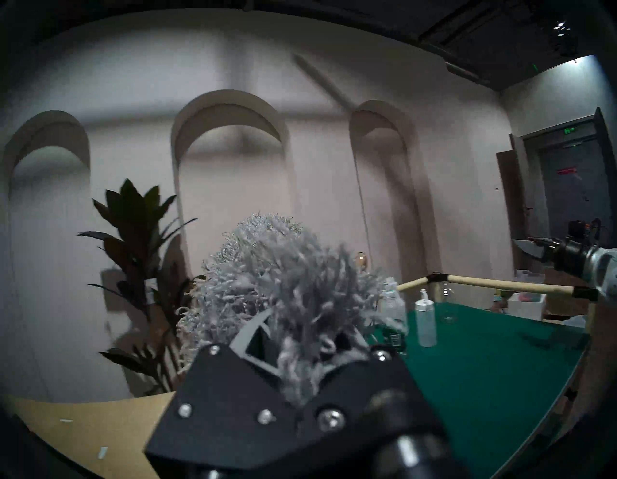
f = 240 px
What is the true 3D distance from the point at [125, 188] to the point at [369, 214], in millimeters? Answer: 1779
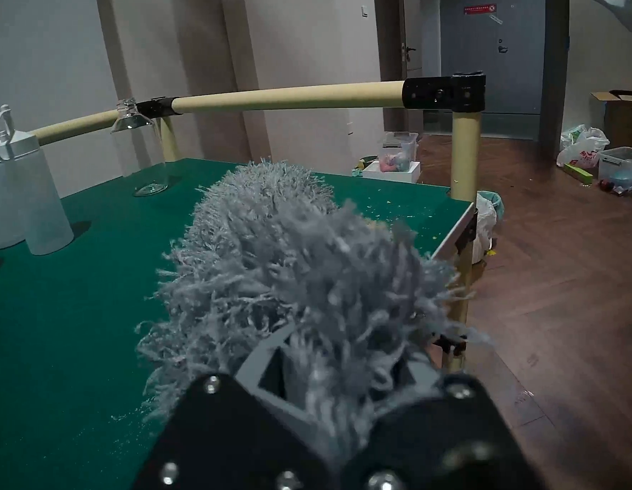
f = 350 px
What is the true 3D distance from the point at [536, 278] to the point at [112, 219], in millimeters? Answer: 1544
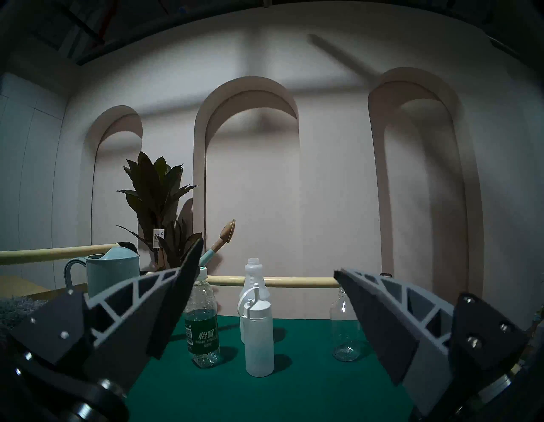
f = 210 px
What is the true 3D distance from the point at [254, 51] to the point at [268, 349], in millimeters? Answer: 1955
